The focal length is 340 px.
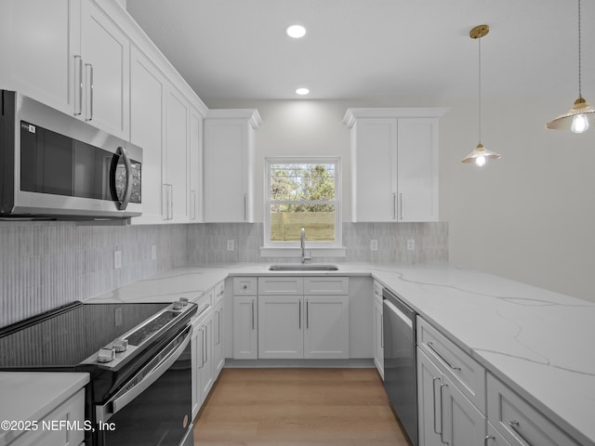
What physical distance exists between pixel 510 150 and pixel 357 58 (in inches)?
80.6

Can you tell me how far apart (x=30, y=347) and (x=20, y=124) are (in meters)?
0.80

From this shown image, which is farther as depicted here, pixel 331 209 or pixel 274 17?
pixel 331 209

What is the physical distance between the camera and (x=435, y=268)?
3.22 meters

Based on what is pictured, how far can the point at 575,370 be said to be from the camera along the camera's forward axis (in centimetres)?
104

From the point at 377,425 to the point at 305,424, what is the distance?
0.48 meters

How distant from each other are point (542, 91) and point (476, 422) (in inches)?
139

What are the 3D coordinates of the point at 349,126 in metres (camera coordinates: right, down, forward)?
(0.55, -1.03, 3.60)

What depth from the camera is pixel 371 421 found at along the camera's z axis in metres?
2.26

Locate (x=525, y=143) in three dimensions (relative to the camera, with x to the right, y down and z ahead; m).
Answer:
(2.41, -0.84, 3.56)

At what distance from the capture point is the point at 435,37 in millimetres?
2428

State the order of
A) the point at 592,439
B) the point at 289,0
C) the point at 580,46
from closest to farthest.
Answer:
the point at 592,439, the point at 289,0, the point at 580,46

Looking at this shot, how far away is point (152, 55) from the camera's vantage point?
2.07m

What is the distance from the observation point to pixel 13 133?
928 mm

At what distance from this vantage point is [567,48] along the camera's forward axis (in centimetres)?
261

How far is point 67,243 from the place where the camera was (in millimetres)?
1793

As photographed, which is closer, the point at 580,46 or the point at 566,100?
the point at 580,46

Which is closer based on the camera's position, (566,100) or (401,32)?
(401,32)

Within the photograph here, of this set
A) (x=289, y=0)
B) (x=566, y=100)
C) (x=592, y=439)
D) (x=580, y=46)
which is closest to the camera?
(x=592, y=439)

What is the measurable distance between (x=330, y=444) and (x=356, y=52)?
2746 millimetres

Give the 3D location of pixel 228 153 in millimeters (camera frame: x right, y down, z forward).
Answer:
(-686, -686, 3330)

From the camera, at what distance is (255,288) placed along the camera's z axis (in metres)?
2.99

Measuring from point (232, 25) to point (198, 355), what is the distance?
86.8 inches
